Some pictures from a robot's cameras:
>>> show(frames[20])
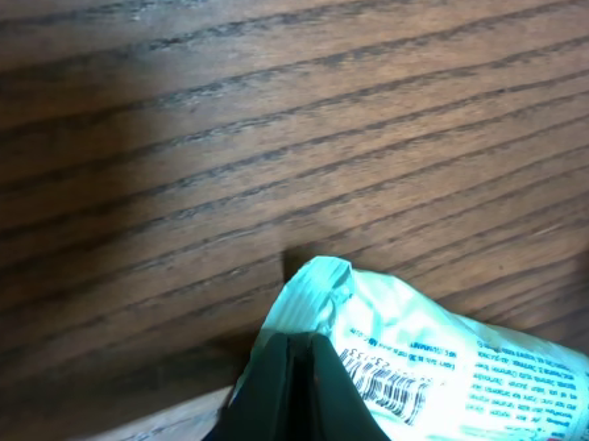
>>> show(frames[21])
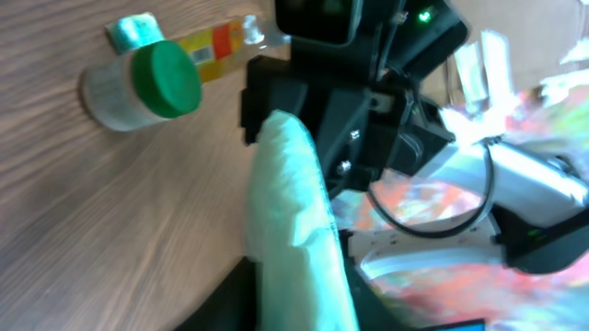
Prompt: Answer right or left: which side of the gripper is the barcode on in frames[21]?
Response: left

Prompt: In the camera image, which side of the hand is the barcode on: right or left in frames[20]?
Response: right

